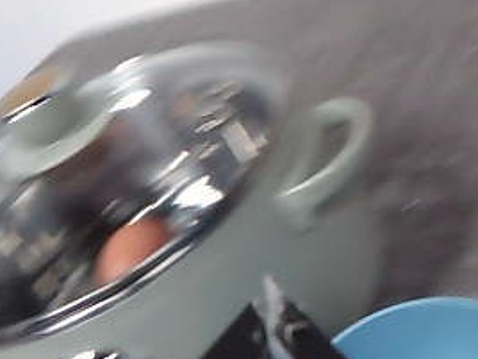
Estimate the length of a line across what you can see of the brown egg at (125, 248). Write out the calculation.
Actual size ≈ 4.8 cm
Endpoints: (95, 271), (162, 221)
Apparent size = √((162 - 95)² + (271 - 221)²) = 84 px
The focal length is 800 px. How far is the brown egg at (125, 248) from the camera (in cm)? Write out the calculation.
Depth = focal length × actual size / apparent size = 800 × 4.8 / 84 = 45.7 cm
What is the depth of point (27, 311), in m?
0.47
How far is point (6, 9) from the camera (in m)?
1.17
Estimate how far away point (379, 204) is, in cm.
52.8
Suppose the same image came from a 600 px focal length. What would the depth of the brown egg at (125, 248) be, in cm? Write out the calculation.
Depth = focal length × actual size / apparent size = 600 × 4.8 / 84 = 34.3 cm
